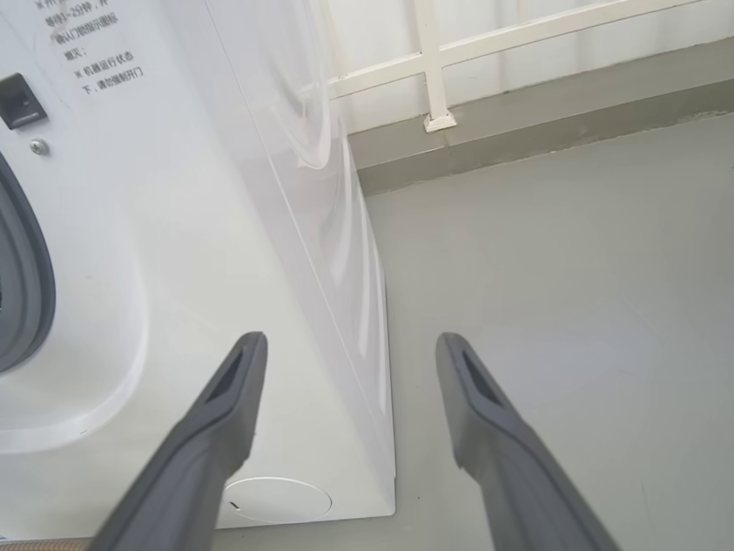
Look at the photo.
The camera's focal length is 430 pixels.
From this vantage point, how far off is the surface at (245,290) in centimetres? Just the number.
22.3
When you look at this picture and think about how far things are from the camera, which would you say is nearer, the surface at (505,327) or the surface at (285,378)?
surface at (285,378)
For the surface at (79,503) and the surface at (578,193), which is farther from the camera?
surface at (578,193)
